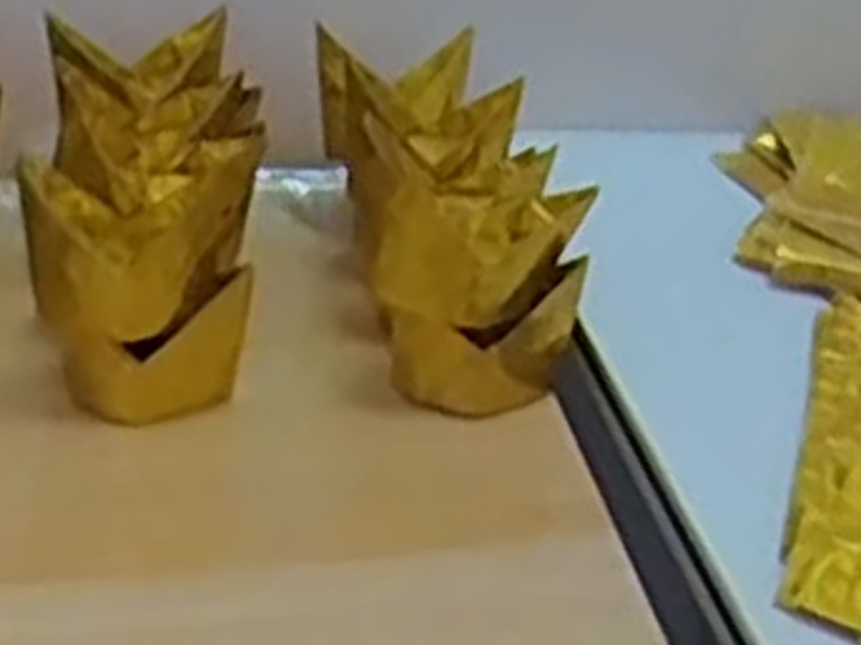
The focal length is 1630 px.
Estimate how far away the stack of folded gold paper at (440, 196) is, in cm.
51.1
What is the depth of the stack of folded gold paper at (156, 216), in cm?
48.9
